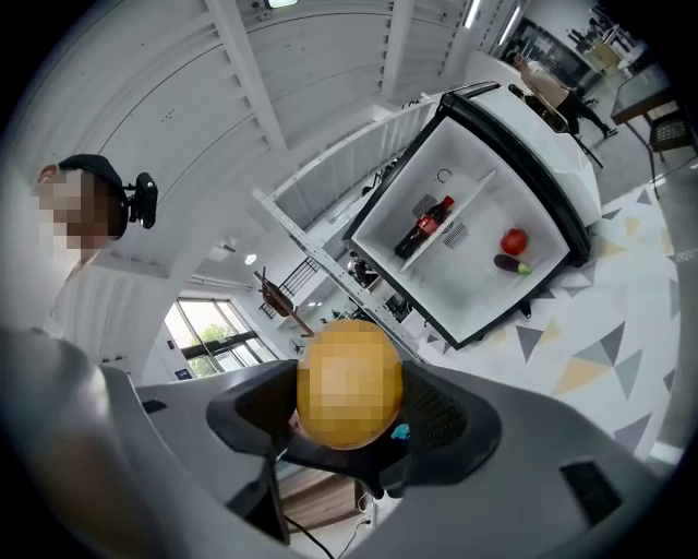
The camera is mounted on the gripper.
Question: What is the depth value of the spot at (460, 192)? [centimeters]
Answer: 42.9 centimeters

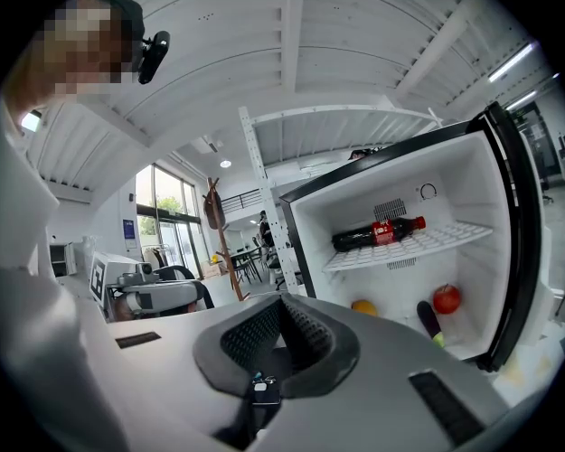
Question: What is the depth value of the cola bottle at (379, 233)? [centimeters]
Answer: 28.6 centimeters

